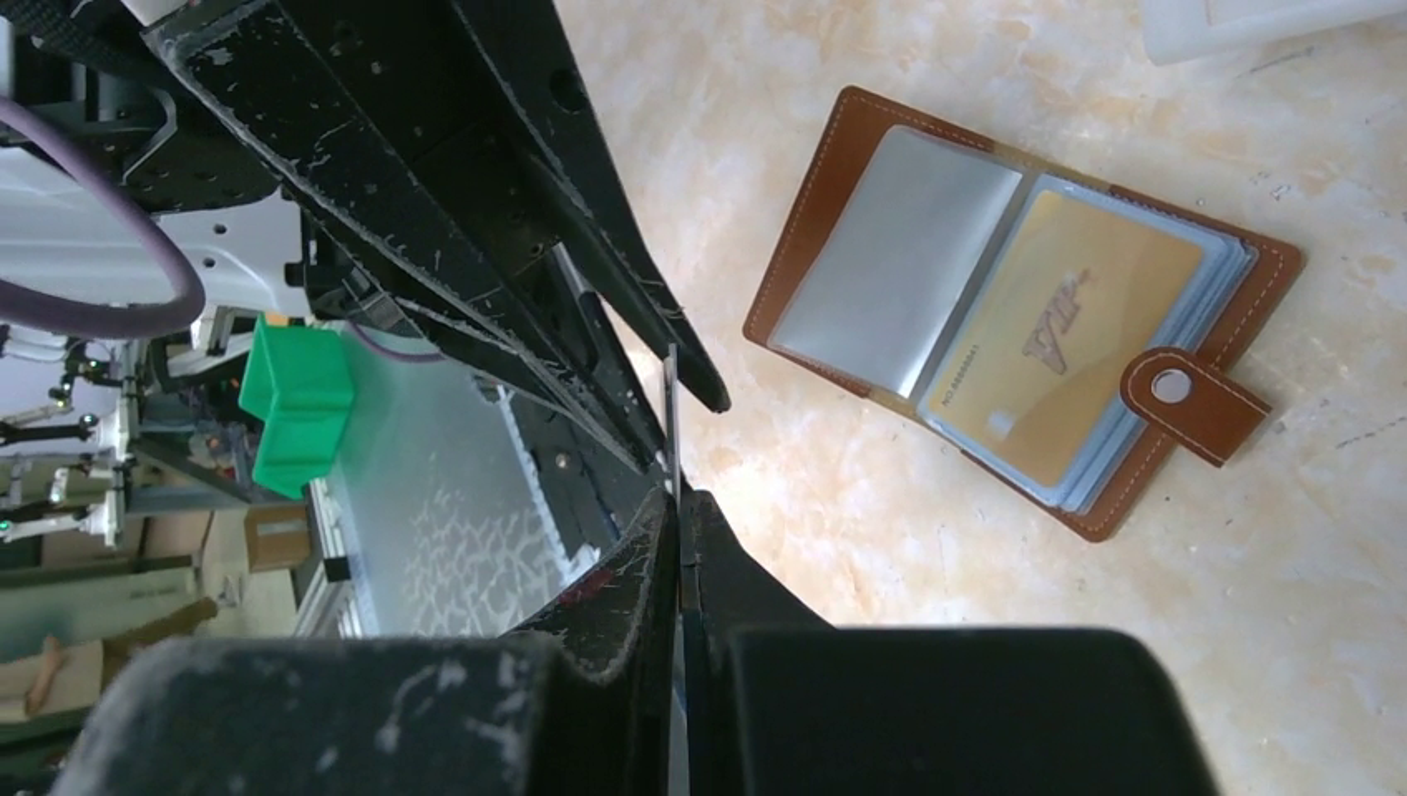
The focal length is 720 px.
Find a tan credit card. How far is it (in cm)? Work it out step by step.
Position in the image: (1092, 274)
Edges: (981, 445), (1126, 218)
Size in the image = √((1126 - 981)² + (445 - 218)²) = 269 px
Real size ≈ 8.5 cm
Depth = focal length · real size / size in the image = 720 · 8.5 / 269 = 22.8 cm
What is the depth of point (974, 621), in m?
0.27
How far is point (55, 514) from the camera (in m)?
2.79
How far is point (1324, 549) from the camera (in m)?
0.19
